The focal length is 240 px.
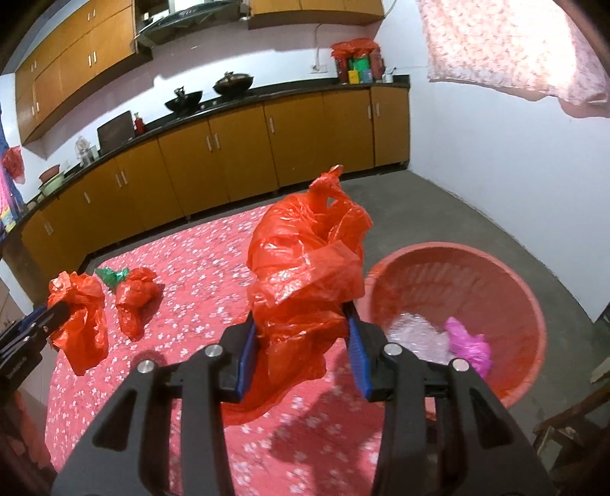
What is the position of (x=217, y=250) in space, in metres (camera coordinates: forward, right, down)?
(0.411, -0.158, 0.004)

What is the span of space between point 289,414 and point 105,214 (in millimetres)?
2015

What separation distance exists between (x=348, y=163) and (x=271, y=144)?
617 mm

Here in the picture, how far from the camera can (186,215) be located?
63.99 inches

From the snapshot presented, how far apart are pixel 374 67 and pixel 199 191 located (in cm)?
179.1

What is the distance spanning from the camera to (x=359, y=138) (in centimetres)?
161.4

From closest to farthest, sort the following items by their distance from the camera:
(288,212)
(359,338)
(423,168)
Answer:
1. (359,338)
2. (288,212)
3. (423,168)

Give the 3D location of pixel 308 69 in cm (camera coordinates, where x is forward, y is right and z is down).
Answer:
(165.4, 4.3, -161.2)

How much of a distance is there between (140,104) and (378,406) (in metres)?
2.41

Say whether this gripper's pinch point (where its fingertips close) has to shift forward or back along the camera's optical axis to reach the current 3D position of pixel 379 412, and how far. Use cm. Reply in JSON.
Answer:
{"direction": "forward", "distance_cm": 3.8}

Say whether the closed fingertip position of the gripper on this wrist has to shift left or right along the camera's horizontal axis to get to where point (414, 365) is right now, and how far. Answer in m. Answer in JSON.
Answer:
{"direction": "right", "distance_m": 0.036}

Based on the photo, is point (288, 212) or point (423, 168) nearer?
point (288, 212)

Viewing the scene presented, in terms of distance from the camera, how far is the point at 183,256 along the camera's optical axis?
1.358 ft

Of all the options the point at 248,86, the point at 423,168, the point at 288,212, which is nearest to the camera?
the point at 288,212

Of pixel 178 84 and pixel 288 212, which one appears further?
pixel 178 84

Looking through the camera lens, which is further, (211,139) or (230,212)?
(230,212)

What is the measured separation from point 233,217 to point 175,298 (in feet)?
0.78

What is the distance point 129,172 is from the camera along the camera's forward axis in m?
1.28

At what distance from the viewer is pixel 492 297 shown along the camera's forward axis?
0.29 meters

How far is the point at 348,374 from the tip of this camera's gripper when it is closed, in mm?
125

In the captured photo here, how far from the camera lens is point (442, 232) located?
113.8cm

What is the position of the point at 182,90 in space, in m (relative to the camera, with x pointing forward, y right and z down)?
(1.195, -0.848, -1.104)

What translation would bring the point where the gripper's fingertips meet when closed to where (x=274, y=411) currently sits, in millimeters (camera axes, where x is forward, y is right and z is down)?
(53, -29, 119)

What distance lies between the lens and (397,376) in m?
0.06

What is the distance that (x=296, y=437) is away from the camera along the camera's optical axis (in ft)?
0.53

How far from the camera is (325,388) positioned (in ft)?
0.65

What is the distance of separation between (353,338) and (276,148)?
162.4 cm
